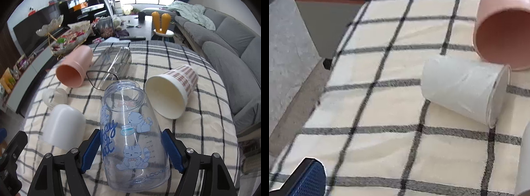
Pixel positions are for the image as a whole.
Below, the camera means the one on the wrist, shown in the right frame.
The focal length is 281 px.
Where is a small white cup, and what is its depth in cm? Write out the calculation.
Pixel: (467, 91)
Edges: (457, 113), (471, 57)
Size in pixels = √((471 − 457)² + (113 − 57)²) = 58 px
Physical size ≈ 4.6 cm
Distance from the camera = focal length × physical size ÷ size in pixels = 281 × 4.6 ÷ 58 = 22.3 cm
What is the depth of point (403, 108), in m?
0.250
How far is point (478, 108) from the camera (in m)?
0.207
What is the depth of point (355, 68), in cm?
28.8
